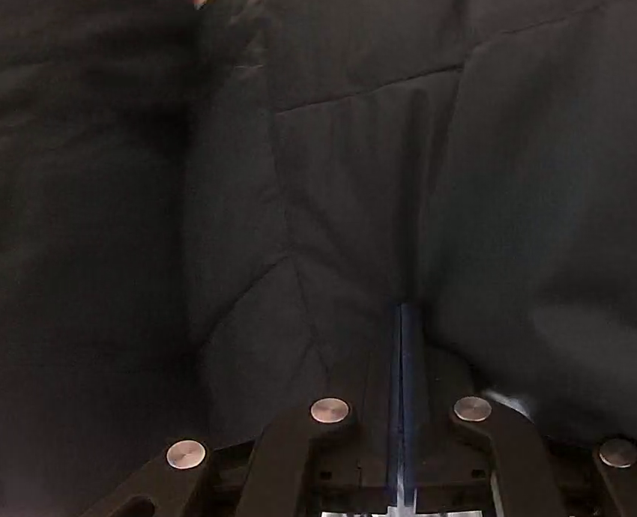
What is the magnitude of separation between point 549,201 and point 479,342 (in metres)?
0.04

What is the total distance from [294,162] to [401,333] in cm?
6.4

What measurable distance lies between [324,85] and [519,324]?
0.09 metres

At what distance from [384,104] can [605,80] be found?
0.06m

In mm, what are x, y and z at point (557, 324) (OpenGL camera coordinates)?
(49, -15, -87)

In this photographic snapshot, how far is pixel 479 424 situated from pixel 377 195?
6.7 cm

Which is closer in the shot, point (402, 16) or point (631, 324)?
point (631, 324)

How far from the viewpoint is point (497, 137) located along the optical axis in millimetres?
100

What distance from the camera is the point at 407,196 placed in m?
0.12

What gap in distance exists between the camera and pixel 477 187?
10.4 cm

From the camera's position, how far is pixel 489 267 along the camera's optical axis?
0.10 m

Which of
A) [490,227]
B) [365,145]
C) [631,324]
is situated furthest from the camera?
[365,145]

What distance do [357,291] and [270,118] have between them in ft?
0.22

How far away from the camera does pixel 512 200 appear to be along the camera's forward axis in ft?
0.32

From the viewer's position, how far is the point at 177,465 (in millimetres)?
72

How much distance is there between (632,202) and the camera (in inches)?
3.01

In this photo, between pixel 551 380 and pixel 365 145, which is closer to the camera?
pixel 551 380

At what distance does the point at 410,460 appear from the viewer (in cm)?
7.5

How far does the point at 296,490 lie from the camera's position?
0.214 feet

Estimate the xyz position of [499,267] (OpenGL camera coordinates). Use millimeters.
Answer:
(40, -2, -99)

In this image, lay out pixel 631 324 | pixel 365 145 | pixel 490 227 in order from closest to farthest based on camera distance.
pixel 631 324
pixel 490 227
pixel 365 145

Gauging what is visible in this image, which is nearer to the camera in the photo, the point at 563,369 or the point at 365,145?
the point at 563,369

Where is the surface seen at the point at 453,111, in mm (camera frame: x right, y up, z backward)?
(33, 36, -108)
